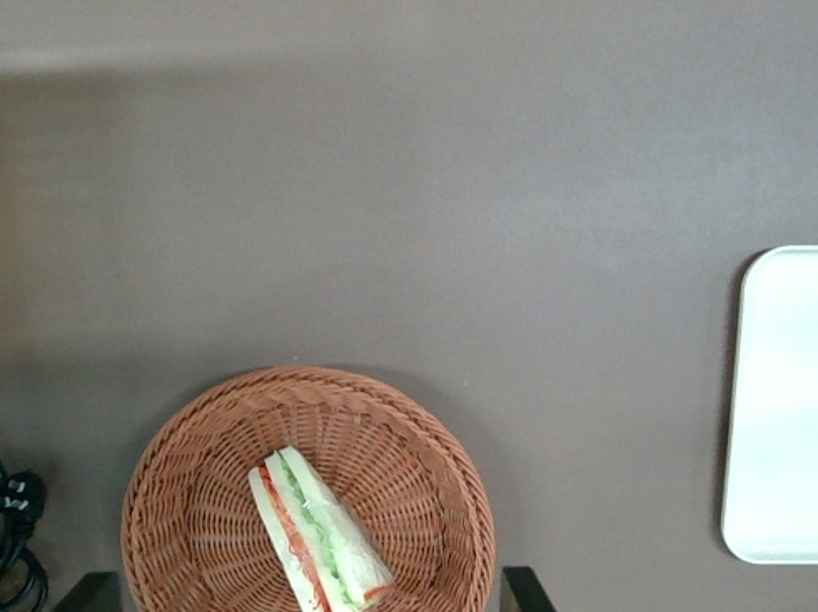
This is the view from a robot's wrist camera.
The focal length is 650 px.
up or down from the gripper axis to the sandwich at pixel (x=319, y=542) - Down.
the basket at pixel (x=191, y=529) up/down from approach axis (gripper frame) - 5.9 inches down.
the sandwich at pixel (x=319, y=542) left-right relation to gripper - Left.
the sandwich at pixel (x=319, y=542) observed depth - 18.5 inches.
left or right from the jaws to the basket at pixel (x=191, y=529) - Left.
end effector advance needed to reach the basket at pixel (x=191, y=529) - 14.1 inches.
